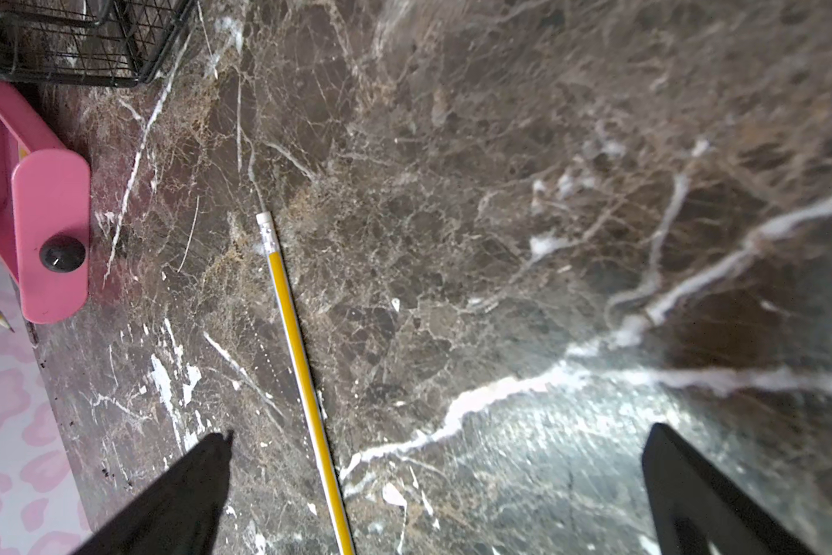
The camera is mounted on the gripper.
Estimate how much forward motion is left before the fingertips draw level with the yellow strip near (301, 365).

8.9 cm more.

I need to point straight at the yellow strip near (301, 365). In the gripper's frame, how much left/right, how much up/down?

The gripper should go 6.3 cm to the left and 5.9 cm down.

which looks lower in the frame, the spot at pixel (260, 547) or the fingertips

In the frame, the spot at pixel (260, 547) appears lower than the fingertips.

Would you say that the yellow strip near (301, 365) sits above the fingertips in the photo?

Yes.

